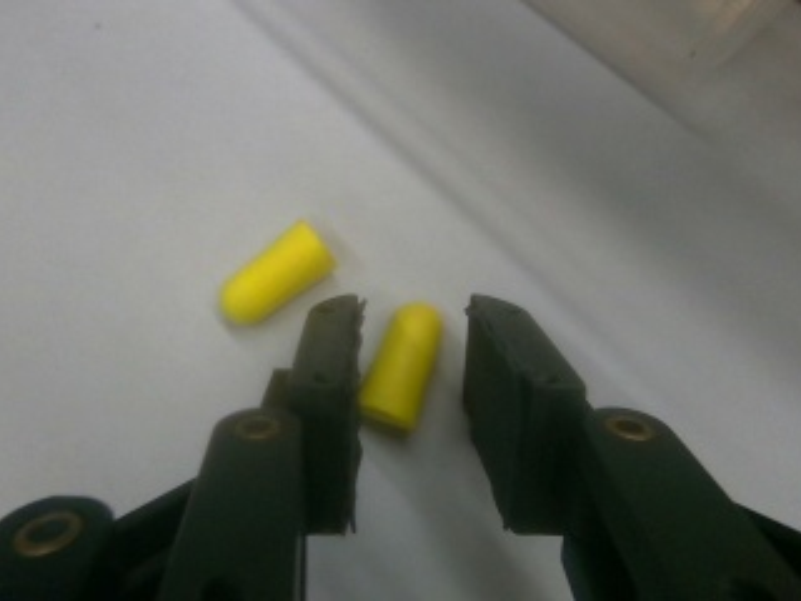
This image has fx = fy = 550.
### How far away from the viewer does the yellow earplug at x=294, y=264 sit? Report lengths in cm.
11.1 cm, roughly.

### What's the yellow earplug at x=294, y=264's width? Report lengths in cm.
Something like 1.1 cm.

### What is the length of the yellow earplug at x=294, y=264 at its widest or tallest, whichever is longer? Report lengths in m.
That's around 0.024 m.

